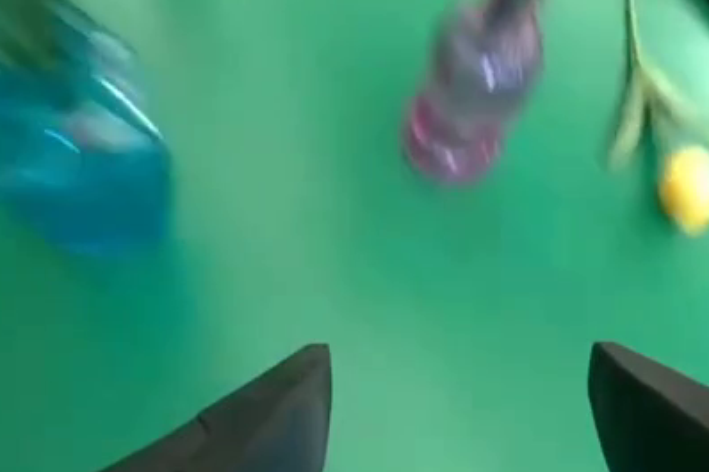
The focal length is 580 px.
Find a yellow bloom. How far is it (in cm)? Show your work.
Pixel: (690, 184)
Endpoints: (691, 146), (691, 234)
Apparent size = 234 − 146 = 88 px
Physical size ≈ 5.9 cm
Distance from the camera = focal length × physical size / apparent size = 580 × 5.9 / 88 = 38.9 cm
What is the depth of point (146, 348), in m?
0.302
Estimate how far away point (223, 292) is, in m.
0.323
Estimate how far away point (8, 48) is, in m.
0.203
